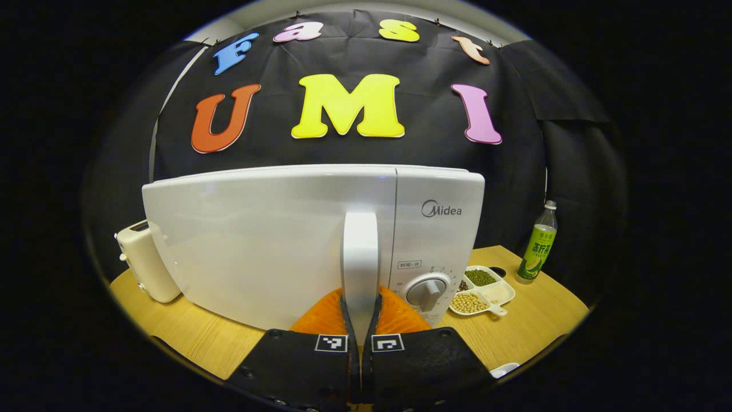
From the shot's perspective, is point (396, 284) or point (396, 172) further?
point (396, 284)

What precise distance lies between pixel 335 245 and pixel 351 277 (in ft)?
0.098

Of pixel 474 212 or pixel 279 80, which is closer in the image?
pixel 474 212

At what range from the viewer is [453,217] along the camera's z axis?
0.396 ft

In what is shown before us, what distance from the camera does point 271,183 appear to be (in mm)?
109

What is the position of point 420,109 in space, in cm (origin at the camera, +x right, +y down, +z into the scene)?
(17.7, -35.5, 47.5)

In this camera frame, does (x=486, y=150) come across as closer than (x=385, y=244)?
No

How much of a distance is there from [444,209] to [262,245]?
0.447 feet

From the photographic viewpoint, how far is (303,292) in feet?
0.449

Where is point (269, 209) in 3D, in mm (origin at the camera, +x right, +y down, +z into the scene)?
(-65, 1, 114)

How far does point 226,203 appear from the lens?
0.111 m

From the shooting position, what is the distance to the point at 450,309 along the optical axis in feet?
0.788

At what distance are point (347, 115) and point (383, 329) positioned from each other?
0.560 m

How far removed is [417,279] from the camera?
134 mm

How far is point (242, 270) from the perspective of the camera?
0.129 m

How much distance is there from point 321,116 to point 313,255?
50.4cm

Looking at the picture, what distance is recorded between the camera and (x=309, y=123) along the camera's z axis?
18.62 inches
